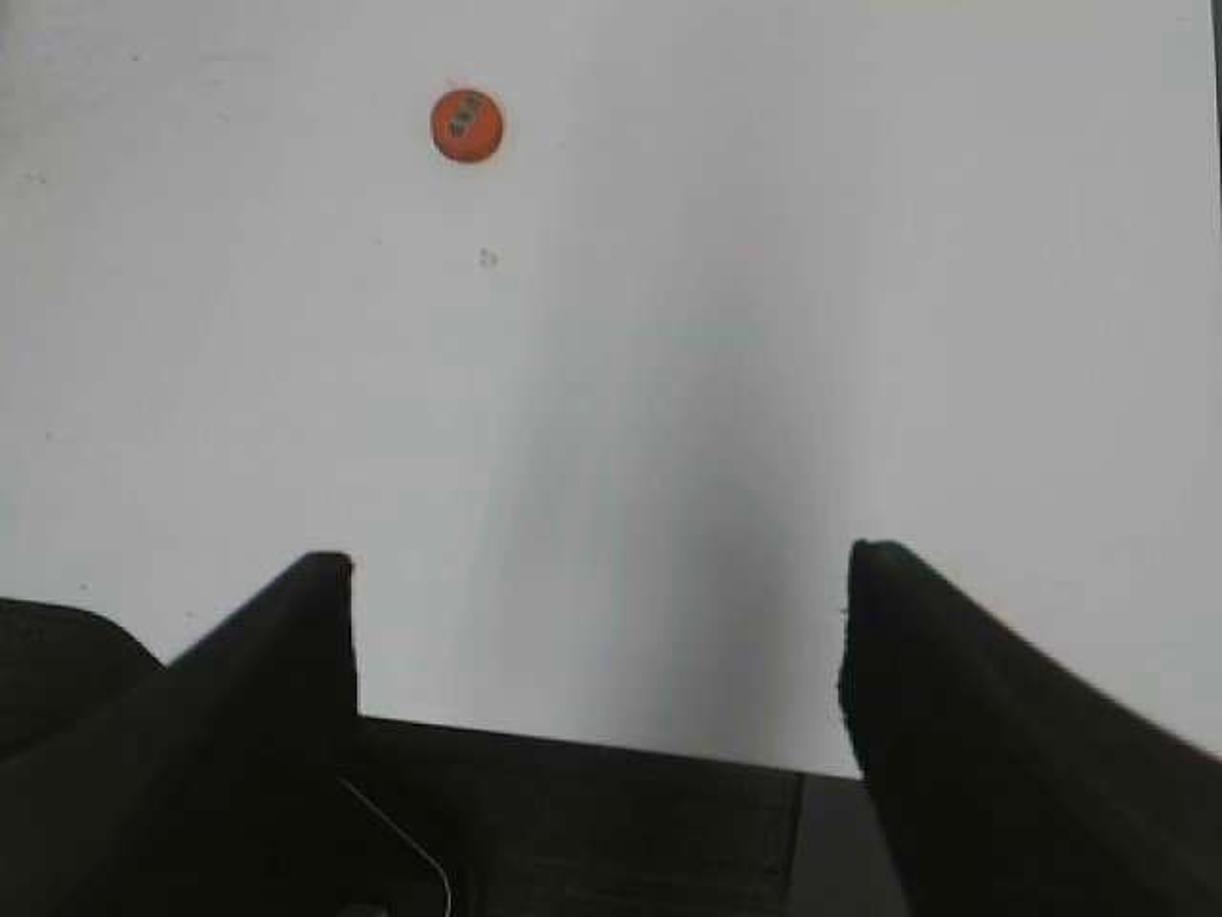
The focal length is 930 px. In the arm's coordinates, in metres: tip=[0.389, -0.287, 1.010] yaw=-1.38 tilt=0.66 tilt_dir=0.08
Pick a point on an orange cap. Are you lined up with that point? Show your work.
Orange cap: at (468, 125)
Going straight down, the gripper lands at: (542, 636)
Gap right in the picture: about -0.031 m
Gap up in the picture: about 0.202 m
Picture right, in the arm's axes = (cos(yaw), sin(yaw)) = (cos(-1.38), sin(-1.38)) = (0.190, -0.982)
Picture up, in the arm's axes = (-sin(yaw), cos(yaw)) = (0.982, 0.190)
Move = gap right * picture right + gap up * picture up = -0.031 * (0.190, -0.982) + 0.202 * (0.982, 0.190) = (0.192, 0.069) m
New position = tip + move = (0.389, -0.287) + (0.192, 0.069) = (0.581, -0.218) m
Length of the move = sqrt(0.192^2 + 0.069^2) = 0.204 m
Lined up (within 0.02 m)? 0.204 >= 0.02, so no
